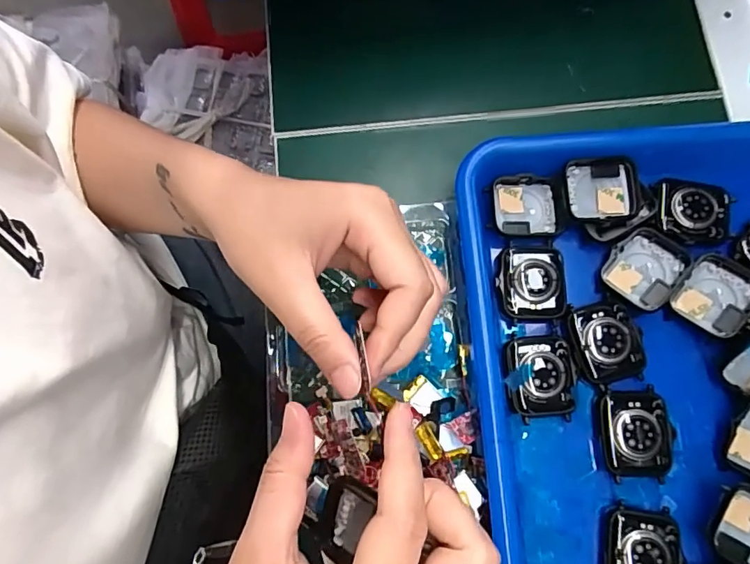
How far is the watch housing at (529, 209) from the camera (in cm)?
28.9
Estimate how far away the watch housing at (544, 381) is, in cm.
26.6
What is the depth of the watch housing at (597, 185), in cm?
28.3
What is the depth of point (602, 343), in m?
0.265
